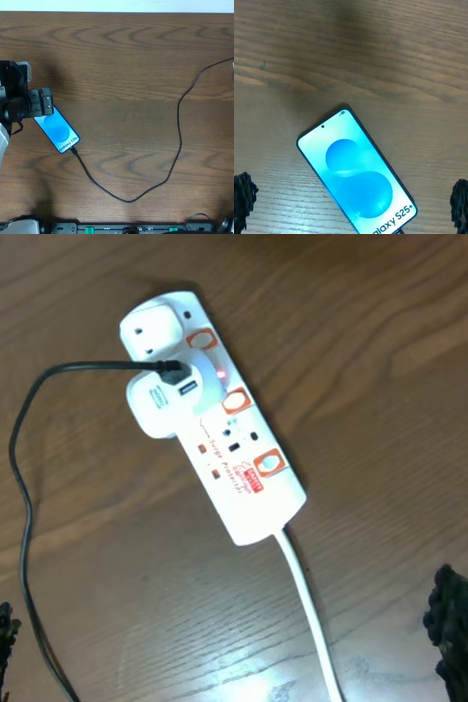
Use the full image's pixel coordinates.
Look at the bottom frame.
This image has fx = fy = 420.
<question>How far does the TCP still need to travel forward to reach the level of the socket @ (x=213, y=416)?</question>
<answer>23.8 centimeters</answer>
